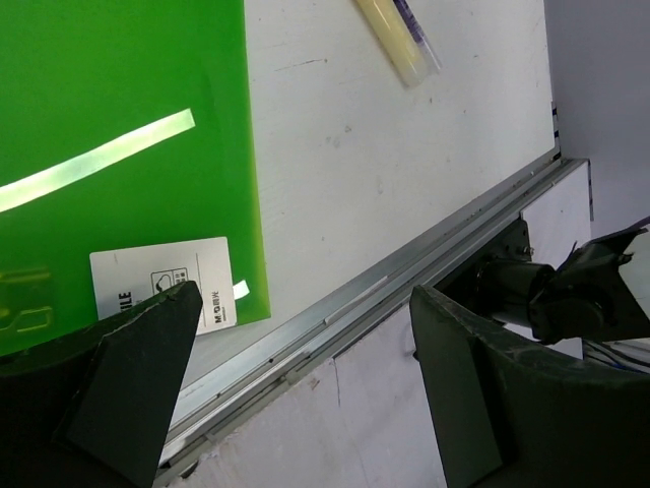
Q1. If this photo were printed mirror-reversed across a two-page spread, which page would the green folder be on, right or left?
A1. right

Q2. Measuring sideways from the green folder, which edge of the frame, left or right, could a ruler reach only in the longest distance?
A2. right

